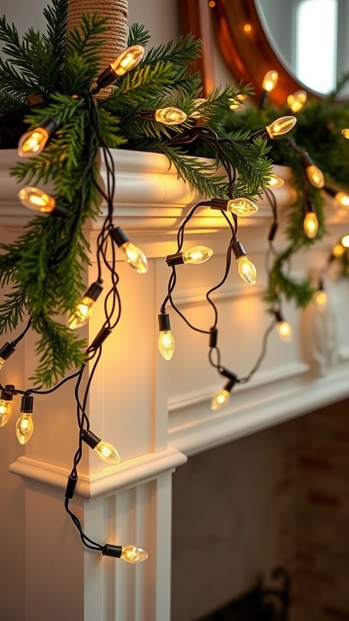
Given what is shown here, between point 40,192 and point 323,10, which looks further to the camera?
point 323,10

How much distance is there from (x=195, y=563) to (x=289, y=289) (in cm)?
90

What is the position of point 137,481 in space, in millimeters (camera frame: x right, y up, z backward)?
(-49, -227, -912)

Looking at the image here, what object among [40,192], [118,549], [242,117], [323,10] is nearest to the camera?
[40,192]

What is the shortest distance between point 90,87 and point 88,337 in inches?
11.2

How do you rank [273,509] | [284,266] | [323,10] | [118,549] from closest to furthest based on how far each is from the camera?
[118,549] < [284,266] < [323,10] < [273,509]

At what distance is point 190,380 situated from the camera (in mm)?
1087

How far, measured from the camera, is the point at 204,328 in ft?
3.59

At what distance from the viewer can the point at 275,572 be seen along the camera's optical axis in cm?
202

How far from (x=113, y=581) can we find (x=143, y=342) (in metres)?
0.33

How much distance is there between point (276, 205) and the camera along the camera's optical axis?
3.55 ft

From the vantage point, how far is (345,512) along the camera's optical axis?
206cm

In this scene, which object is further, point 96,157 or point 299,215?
point 299,215

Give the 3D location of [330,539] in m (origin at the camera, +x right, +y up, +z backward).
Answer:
(0.48, -0.70, -2.09)

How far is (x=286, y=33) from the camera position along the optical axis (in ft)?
4.83

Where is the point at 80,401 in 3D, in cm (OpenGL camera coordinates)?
(-12, -11, -84)

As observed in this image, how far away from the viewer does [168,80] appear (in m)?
0.73

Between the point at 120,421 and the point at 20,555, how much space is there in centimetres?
25

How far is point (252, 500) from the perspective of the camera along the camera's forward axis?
1.94 meters

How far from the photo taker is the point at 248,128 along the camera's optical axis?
41.4 inches

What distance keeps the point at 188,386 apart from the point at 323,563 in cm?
129

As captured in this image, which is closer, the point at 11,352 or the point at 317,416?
the point at 11,352

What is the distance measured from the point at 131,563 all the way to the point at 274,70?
0.98 metres
